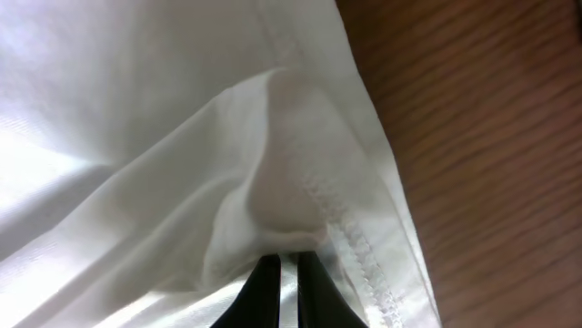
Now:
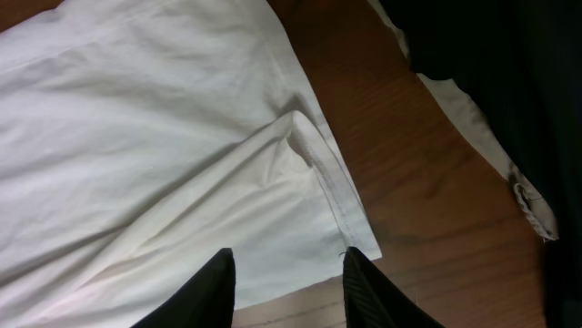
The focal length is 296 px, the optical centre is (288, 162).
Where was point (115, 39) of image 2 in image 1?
out of view
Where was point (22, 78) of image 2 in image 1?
out of view
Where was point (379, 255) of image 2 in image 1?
out of view
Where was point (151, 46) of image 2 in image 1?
out of view
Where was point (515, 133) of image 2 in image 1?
out of view
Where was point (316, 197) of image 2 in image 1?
out of view
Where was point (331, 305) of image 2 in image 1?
out of view
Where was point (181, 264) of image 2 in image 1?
out of view
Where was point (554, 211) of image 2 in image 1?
out of view
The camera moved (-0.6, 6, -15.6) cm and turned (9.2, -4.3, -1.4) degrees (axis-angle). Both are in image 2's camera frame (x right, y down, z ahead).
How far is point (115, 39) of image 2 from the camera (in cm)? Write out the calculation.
Same point in image 1: out of view, so can't triangulate
Depth by eye ~ 23.9 cm
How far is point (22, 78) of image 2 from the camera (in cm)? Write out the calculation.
Same point in image 1: out of view, so can't triangulate
Depth by eye ~ 24.5 cm
